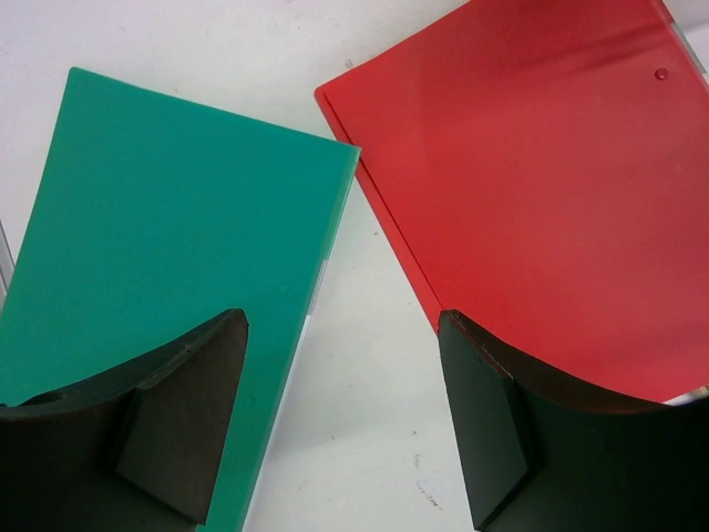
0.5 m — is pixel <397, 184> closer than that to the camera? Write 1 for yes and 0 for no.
1
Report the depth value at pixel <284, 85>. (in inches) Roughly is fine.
About 13 in
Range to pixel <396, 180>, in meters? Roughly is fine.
About 0.32 m
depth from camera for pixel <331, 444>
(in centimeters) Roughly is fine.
About 33 cm
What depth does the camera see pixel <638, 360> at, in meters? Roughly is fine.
About 0.31 m
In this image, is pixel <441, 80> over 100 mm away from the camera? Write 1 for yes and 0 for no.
1
